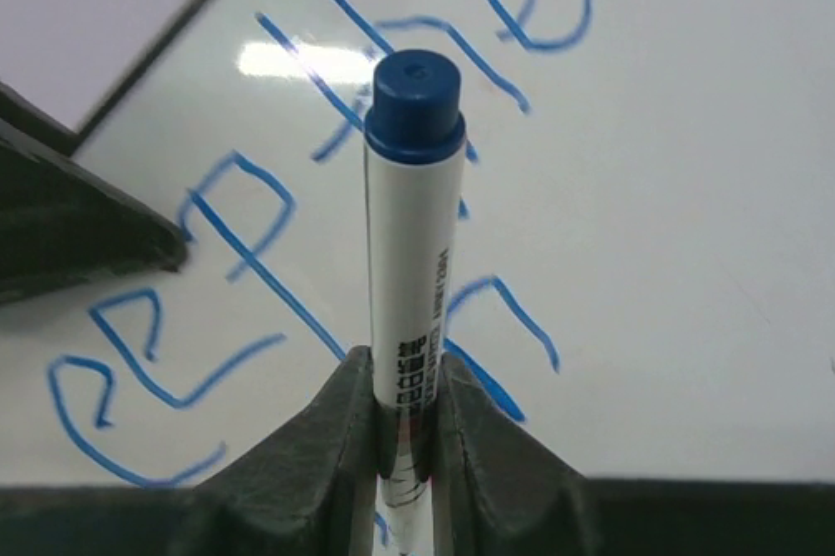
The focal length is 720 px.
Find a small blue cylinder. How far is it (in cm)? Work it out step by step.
Pixel: (412, 121)
Edges: (414, 50), (414, 163)
Apparent span = 163 - 50 = 113 px
Actual span: about 1.1 cm
Distance = focal length * actual span / apparent span = 720 * 1.1 / 113 = 7.0 cm
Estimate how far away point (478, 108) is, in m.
0.241
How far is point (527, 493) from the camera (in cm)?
7.6
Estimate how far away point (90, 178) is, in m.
0.225
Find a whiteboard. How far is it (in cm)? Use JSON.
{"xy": [799, 70], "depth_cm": 23.9}
